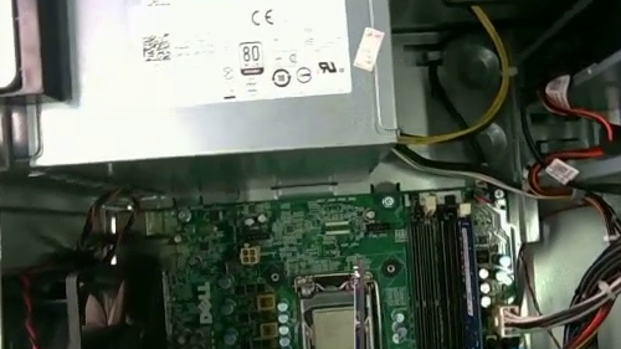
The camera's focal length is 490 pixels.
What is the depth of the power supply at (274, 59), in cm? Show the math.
True span ≈ 11.5 cm
Endpoints: (72, 70), (390, 53)
Apparent span = √((390 − 72)² + (70 − 53)²) = 318 px
Depth = focal length × true span ÷ apparent span = 490 × 11.5 ÷ 318 = 17.7 cm
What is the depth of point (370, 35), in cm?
17.9
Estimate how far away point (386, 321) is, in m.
0.319
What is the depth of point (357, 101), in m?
0.178
